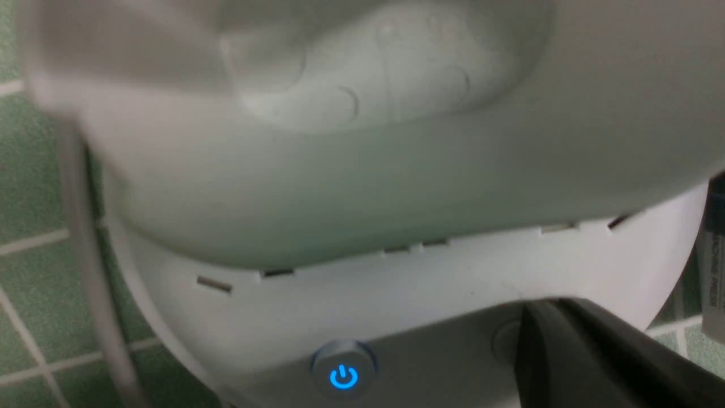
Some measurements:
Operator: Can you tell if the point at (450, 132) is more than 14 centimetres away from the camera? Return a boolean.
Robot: False
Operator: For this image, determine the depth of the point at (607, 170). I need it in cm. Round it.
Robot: About 6 centimetres
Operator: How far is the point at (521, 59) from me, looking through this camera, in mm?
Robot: About 103 millimetres
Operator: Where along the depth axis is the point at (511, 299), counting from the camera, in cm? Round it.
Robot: About 12 centimetres
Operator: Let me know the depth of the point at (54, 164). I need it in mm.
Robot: About 136 millimetres
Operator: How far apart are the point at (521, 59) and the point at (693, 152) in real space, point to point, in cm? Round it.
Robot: About 5 centimetres
